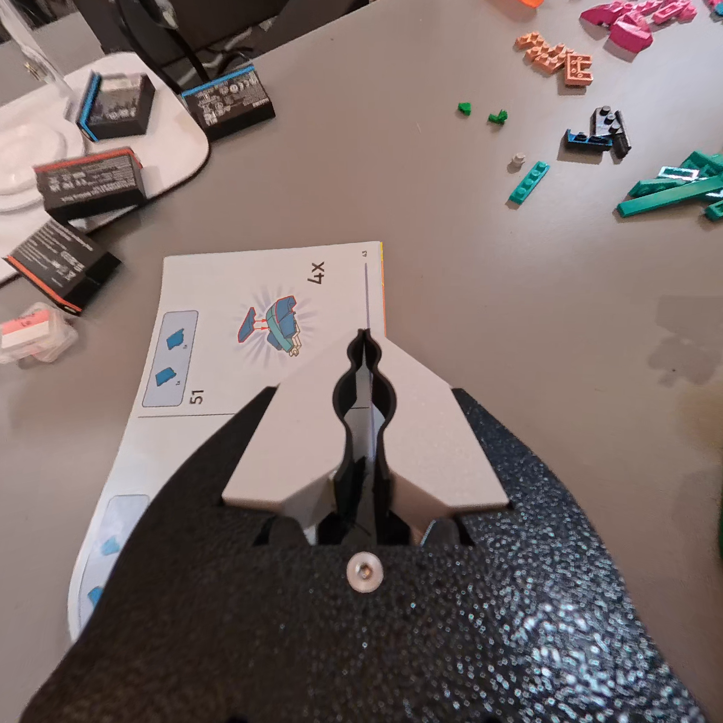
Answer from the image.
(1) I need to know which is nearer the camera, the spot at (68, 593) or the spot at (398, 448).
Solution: spot at (398, 448)
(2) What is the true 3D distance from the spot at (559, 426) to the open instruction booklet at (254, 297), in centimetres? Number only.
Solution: 16.6
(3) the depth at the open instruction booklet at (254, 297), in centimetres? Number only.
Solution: 17.0
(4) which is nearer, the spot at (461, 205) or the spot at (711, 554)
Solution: spot at (711, 554)
